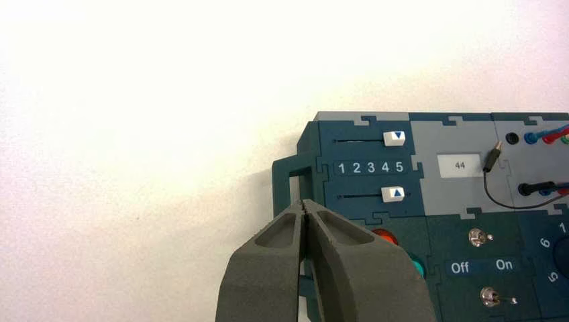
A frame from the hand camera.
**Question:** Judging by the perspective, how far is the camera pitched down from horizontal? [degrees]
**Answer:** 74°

